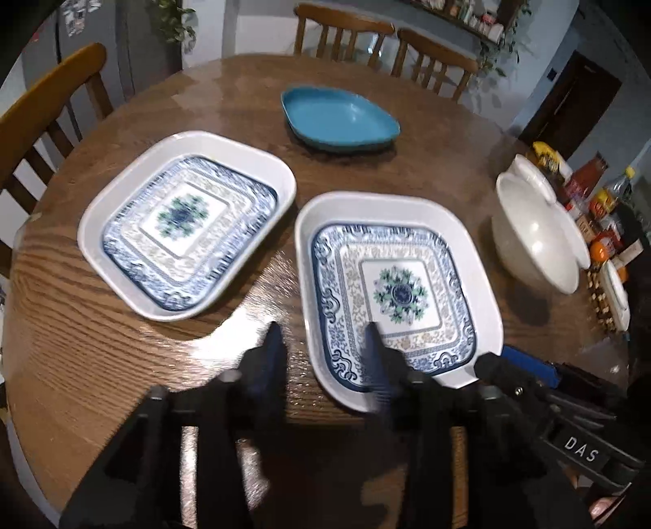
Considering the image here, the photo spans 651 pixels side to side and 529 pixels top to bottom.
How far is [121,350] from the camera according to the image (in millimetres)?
114

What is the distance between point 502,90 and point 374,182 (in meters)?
1.48

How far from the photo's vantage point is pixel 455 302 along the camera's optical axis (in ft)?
0.58

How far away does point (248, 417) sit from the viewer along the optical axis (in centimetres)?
6.8

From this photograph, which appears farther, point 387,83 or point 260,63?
point 387,83

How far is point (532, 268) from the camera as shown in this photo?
152 millimetres

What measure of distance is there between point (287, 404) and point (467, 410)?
0.10m

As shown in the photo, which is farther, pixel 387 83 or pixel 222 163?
pixel 387 83

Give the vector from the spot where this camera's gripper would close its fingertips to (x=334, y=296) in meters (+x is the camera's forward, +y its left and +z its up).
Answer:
(0.029, -0.005, 0.015)

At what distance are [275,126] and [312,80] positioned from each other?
0.19 m

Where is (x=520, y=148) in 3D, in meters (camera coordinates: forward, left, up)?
(0.483, -0.536, 0.326)

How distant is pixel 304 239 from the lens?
0.17 meters

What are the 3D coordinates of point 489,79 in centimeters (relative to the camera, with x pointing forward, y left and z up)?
(86.6, -89.4, 102.8)

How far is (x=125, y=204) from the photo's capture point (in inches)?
6.40

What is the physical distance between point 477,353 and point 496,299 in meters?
0.07

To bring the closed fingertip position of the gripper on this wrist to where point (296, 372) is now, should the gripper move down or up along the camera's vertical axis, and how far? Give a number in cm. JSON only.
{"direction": "down", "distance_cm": 2.8}

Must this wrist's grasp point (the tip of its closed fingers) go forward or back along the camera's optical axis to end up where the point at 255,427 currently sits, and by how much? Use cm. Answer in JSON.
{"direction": "back", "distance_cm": 6.3}

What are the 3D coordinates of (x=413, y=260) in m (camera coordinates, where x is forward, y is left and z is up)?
(0.185, -0.066, 0.004)

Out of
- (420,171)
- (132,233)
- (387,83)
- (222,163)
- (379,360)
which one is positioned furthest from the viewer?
(387,83)

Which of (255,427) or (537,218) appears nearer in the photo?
(255,427)

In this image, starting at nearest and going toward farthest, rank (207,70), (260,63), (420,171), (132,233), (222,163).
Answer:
(132,233) → (222,163) → (420,171) → (207,70) → (260,63)

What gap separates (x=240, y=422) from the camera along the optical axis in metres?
0.07

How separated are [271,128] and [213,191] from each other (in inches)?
4.46

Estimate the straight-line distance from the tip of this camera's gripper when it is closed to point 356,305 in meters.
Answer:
0.04

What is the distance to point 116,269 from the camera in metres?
0.14

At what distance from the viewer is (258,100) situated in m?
0.28

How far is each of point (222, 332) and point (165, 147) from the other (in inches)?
7.39
